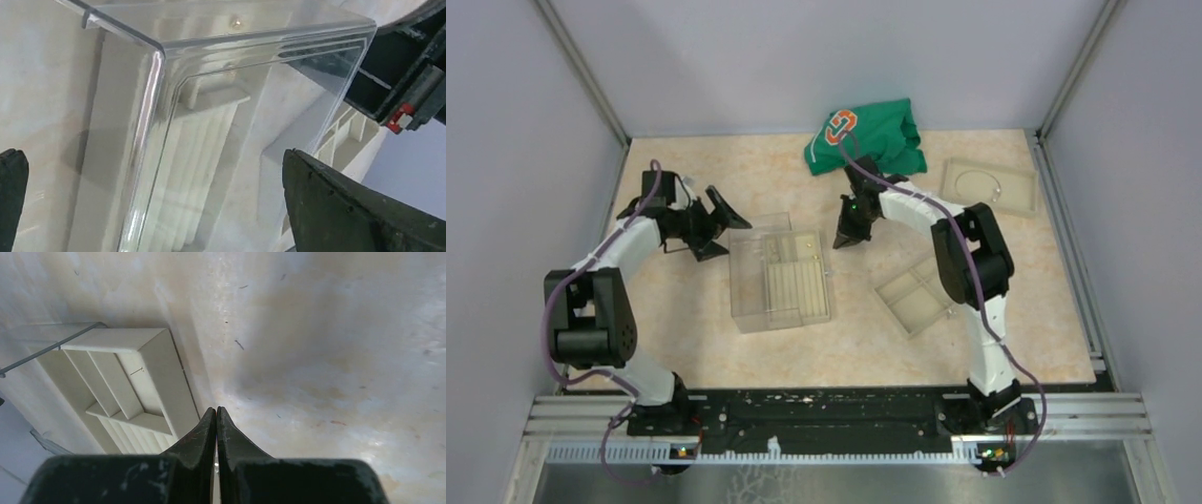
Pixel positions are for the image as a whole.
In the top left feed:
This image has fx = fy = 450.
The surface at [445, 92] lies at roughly 0.306 meters from the camera.
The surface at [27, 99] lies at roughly 0.206 meters from the camera.
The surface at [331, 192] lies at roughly 0.115 meters from the camera.
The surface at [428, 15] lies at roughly 0.311 meters from the camera.
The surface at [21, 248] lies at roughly 0.254 meters from the camera.
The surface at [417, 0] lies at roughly 0.602 meters from the camera.
